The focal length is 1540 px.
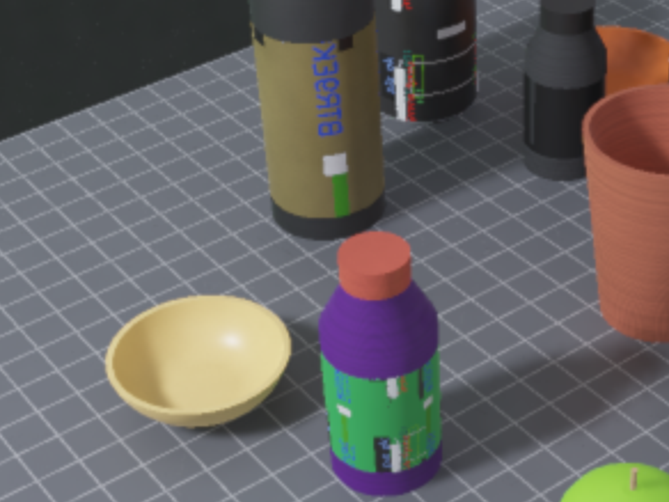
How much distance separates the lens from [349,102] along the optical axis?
794 millimetres

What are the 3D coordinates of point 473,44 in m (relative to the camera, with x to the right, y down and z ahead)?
(0.082, -0.122, 0.915)

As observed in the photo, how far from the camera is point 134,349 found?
0.748m

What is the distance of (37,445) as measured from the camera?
0.723 metres

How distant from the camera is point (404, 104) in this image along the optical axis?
0.919m

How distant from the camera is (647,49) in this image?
0.955 metres

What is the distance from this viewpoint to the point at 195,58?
260.9cm

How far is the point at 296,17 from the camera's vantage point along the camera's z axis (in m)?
0.761

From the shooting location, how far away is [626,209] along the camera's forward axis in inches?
27.72

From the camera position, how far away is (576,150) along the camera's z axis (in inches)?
33.85

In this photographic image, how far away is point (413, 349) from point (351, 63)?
201mm

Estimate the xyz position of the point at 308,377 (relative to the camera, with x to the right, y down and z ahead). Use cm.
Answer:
(-1.3, 6.1, 74.9)

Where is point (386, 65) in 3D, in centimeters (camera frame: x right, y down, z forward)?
(3.0, -10.9, 91.1)
